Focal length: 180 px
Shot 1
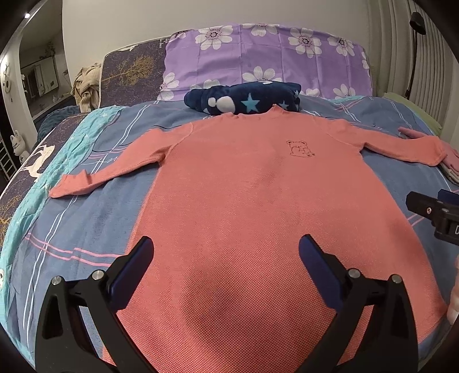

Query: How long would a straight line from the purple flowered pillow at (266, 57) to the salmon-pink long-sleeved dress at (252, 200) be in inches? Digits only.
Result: 39.8
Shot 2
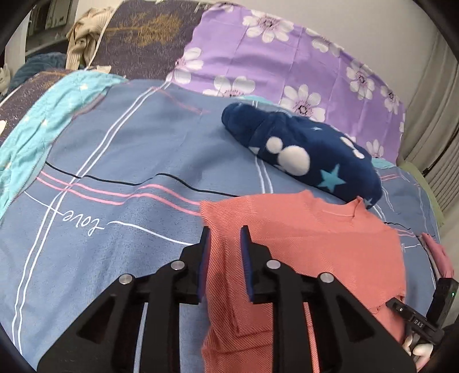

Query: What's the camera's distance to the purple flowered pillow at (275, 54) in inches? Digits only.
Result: 23.8
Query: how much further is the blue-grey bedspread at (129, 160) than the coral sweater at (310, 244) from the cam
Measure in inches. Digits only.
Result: 2.8
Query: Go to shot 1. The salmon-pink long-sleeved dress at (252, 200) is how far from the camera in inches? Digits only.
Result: 8.4
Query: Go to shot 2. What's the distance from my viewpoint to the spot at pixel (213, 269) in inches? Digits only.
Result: 5.5
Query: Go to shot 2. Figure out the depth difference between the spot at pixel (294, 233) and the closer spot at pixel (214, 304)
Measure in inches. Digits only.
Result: 2.9
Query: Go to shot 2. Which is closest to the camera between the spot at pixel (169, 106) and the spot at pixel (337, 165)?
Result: spot at pixel (337, 165)
